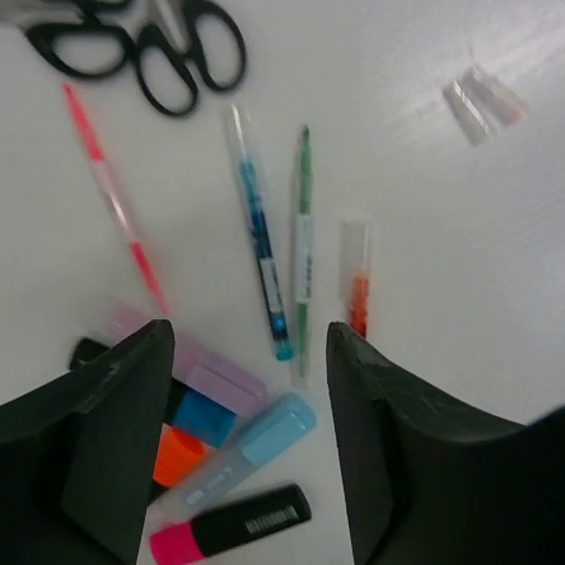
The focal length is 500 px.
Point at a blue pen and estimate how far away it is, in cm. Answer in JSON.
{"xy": [239, 129], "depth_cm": 26.2}
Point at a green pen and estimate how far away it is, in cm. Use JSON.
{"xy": [304, 183], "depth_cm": 26.2}
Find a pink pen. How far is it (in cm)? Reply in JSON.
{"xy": [106, 177], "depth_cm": 27.9}
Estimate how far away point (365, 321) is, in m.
0.273
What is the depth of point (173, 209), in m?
0.277
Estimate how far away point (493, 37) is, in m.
0.235
